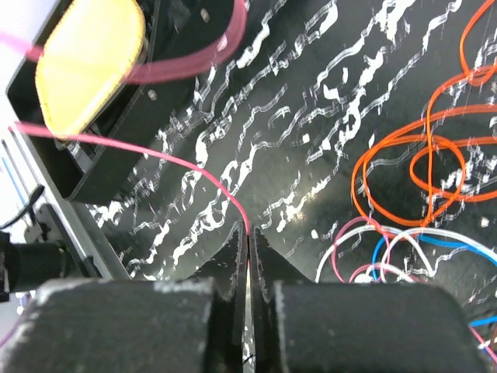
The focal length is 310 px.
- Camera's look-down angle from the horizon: 61 deg
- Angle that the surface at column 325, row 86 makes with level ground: 0 deg
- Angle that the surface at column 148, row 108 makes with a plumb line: 1 deg
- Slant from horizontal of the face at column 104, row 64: 8 deg
